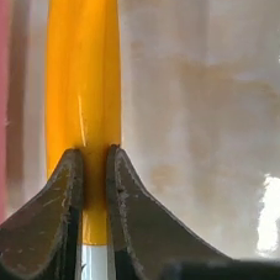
[INFO] farther one between the orange tube @ (83, 65) and the spot at (16, 101): The spot at (16, 101).
[INFO] camera depth of the spot at (117, 160): 5.2 in.
[INFO] distance the spot at (16, 101) to the orange tube @ (83, 65): 4.4 in.
[INFO] depth of the spot at (14, 201): 10.2 in.
[INFO] real distance the spot at (14, 201) to the spot at (104, 169): 5.1 in.
[INFO] farther of the spot at (104, 169) and the spot at (218, 214): The spot at (218, 214).
[INFO] the spot at (80, 26) depth from viewpoint: 5.6 in.
[INFO] the spot at (102, 102) z-depth: 5.6 in.
